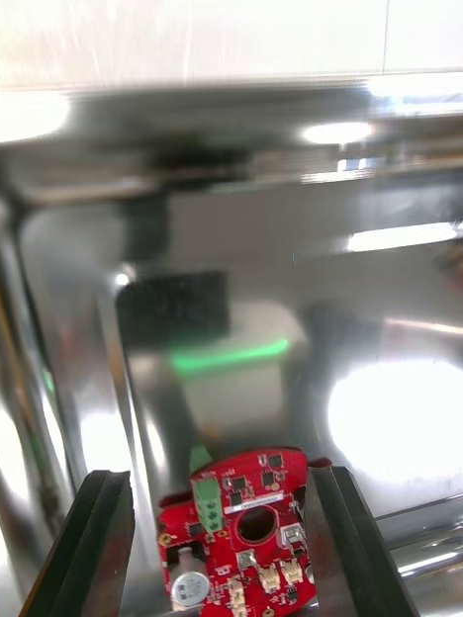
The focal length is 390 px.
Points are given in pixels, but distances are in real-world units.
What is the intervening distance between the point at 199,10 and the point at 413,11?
79 millimetres

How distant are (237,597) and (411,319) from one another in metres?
0.15

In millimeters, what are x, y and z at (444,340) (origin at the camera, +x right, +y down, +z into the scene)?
(101, 15, 186)

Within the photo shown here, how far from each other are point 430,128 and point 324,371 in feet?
0.36

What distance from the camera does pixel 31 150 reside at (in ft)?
0.41

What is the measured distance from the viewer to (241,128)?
0.14 m

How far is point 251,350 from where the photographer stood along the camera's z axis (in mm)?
164

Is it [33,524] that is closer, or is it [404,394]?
[33,524]

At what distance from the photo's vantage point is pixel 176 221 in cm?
14.2

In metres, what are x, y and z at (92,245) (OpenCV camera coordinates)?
(-0.050, -0.023, 0.138)

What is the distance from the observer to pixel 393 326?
0.580ft

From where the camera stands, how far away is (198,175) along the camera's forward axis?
0.14 metres

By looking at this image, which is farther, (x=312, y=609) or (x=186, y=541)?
(x=312, y=609)

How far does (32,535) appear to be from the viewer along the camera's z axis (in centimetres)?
16.2

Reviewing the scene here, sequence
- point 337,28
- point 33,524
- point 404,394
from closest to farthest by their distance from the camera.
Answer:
point 337,28, point 33,524, point 404,394

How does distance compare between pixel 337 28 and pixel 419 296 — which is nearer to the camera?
pixel 337 28

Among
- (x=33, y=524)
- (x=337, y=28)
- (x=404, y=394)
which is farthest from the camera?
(x=404, y=394)

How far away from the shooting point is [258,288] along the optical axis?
6.18 inches

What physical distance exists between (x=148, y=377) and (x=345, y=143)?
0.392 feet

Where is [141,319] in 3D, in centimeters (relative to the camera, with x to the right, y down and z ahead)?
(-3.5, 0.4, 15.0)

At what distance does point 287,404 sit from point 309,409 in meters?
0.01

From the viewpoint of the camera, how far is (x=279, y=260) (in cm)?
15.6

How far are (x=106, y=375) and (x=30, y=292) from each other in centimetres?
4.2
